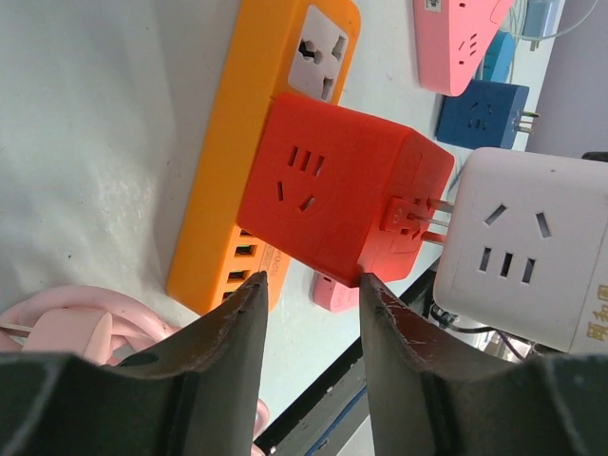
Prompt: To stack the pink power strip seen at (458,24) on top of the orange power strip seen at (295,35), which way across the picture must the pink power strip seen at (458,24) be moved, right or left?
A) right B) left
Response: B) left

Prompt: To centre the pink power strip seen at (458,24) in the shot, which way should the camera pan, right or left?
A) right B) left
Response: A) right

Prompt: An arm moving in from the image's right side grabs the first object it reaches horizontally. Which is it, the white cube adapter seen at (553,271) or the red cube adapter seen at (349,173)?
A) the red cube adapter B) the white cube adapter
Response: B) the white cube adapter

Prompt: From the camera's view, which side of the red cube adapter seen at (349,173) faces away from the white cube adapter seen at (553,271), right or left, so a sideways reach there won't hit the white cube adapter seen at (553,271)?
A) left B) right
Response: A) left

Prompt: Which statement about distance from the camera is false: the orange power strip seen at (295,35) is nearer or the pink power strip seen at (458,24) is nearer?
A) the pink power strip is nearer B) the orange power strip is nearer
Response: A) the pink power strip is nearer

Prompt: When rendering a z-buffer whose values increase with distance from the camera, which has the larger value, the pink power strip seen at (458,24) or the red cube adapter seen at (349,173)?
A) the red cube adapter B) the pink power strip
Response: B) the pink power strip

